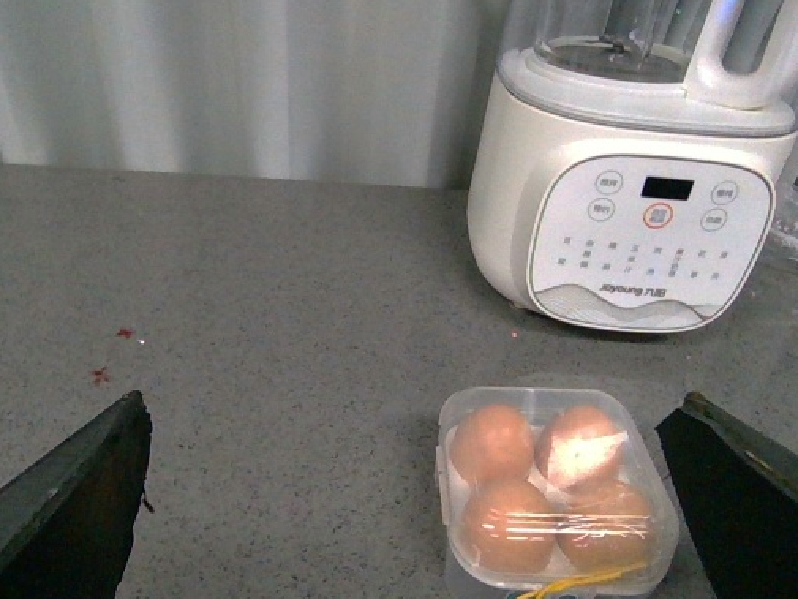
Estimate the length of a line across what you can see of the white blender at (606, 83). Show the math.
Real size ≈ 20.2 cm
Opposite edges: (500, 58), (795, 129)
Size in the image = sqrt((795 - 500)^2 + (129 - 58)^2) = 303 px
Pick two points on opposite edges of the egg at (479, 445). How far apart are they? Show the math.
Real size ≈ 4.4 cm
Opposite edges: (449, 451), (533, 437)
Size in the image = sqrt((533 - 449)^2 + (451 - 437)^2) = 85 px
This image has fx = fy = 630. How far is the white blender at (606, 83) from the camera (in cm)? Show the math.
Depth = focal length * real size / size in the image = 630 * 20.2 / 303 = 42.0 cm
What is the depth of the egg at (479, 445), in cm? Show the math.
Depth = focal length * real size / size in the image = 630 * 4.4 / 85 = 32.6 cm
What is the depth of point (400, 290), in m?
0.53
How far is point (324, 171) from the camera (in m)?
0.71
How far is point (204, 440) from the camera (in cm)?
38.0
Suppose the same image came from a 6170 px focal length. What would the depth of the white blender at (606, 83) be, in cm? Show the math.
Depth = focal length * real size / size in the image = 6170 * 20.2 / 303 = 411.3 cm
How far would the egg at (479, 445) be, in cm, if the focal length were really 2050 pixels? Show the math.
Depth = focal length * real size / size in the image = 2050 * 4.4 / 85 = 106.1 cm
